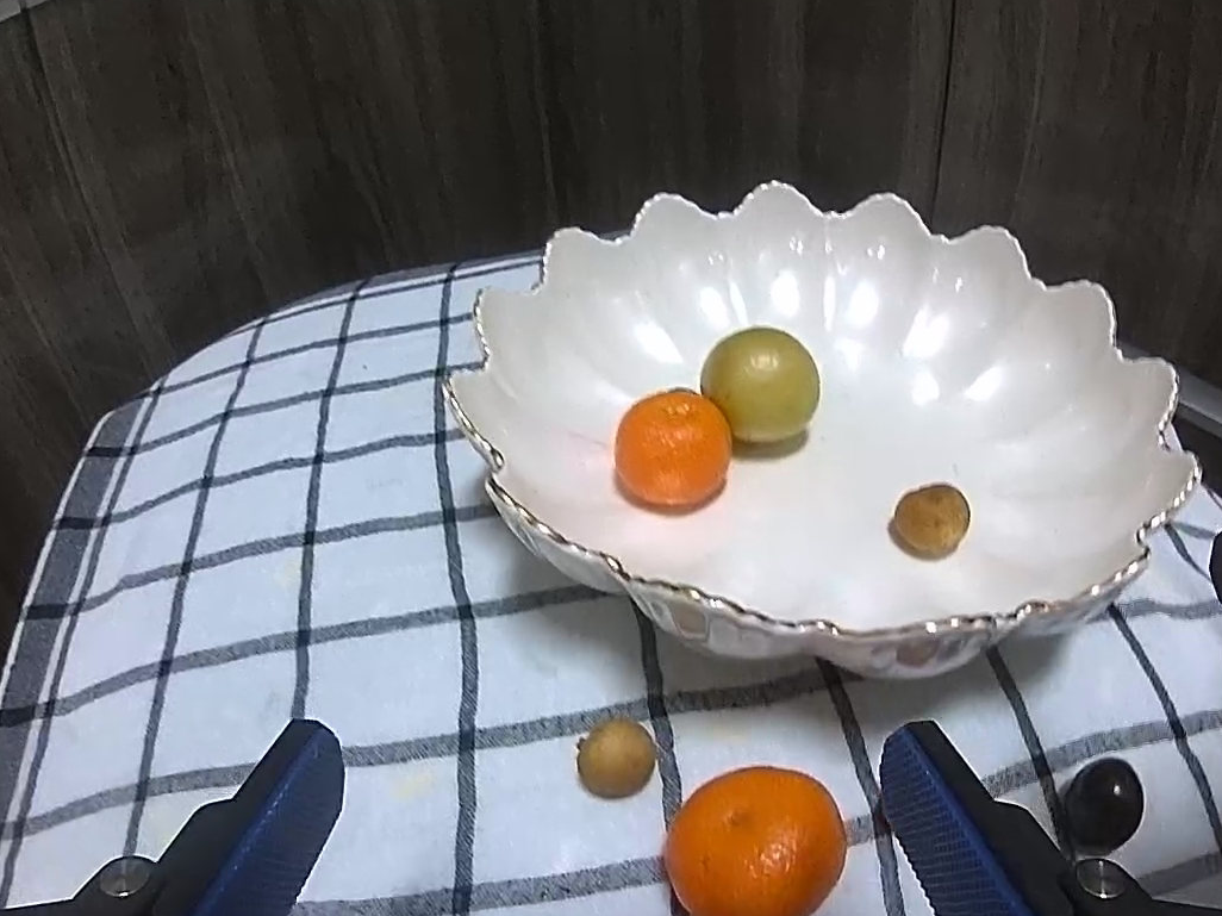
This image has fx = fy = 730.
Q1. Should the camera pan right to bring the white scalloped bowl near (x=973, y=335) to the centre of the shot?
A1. yes

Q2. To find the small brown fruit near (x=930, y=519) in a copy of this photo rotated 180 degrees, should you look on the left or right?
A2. left

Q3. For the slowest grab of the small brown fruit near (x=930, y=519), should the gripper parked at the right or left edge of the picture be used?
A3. left

